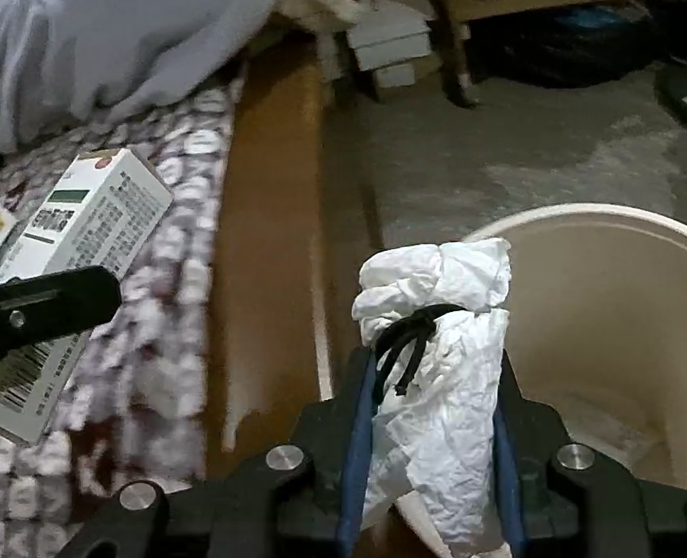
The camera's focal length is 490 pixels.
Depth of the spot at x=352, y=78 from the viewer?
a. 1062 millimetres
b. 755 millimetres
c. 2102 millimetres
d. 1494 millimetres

a. 1062 millimetres

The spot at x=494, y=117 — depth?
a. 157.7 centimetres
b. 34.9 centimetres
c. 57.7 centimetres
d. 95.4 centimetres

d. 95.4 centimetres

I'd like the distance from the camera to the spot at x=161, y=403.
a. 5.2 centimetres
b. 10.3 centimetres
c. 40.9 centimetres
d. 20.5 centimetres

d. 20.5 centimetres

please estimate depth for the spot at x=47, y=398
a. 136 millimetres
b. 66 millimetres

a. 136 millimetres

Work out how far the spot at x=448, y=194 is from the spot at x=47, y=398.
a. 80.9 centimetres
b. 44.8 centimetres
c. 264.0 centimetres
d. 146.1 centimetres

a. 80.9 centimetres

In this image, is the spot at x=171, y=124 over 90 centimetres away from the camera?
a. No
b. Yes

a. No

